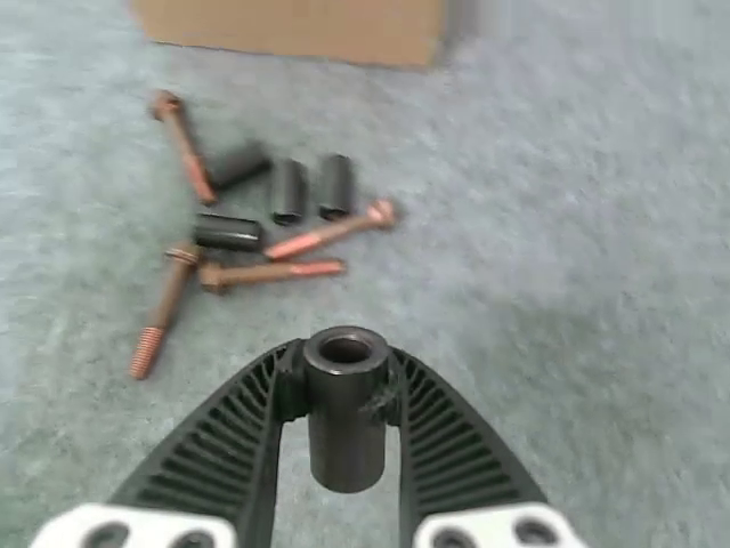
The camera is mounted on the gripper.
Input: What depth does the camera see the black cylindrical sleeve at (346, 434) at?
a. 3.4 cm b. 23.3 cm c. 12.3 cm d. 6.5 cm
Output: c.
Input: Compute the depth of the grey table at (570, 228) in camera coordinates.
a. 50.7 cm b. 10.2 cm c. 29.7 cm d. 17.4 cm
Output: c.
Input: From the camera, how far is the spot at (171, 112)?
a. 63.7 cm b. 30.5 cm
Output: b.
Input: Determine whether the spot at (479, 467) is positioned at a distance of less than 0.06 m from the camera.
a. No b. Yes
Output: a.
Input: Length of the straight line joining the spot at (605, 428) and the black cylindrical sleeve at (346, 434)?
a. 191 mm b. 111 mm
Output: a.
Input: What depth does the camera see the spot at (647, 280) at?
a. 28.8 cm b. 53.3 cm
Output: a.
